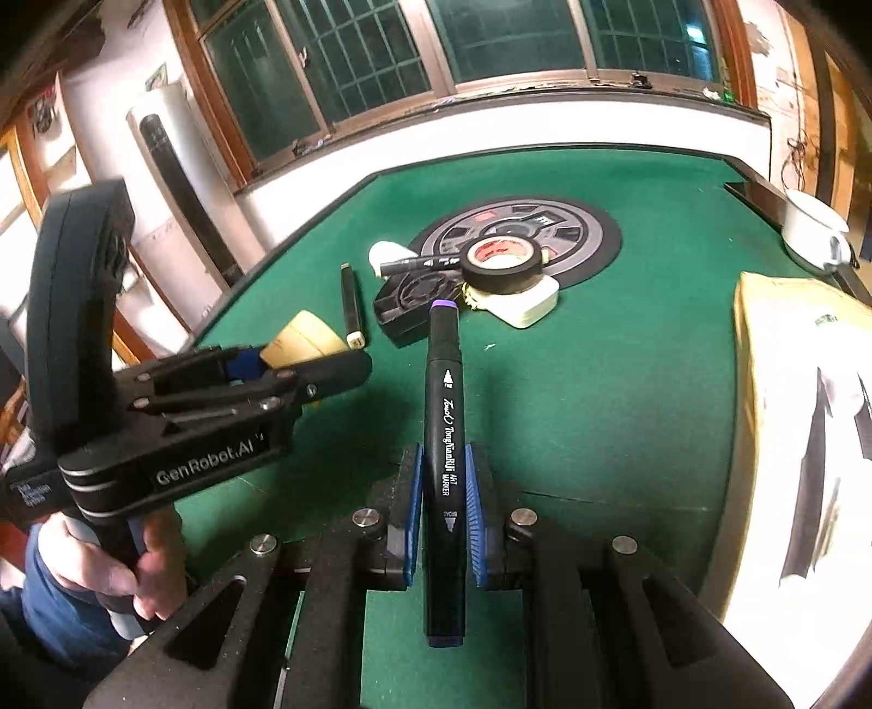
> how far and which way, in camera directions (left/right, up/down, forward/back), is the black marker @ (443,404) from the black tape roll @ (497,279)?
left: 0.038 meters, down: 0.073 meters and back: 0.084 meters
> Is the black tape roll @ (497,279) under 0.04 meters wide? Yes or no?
no
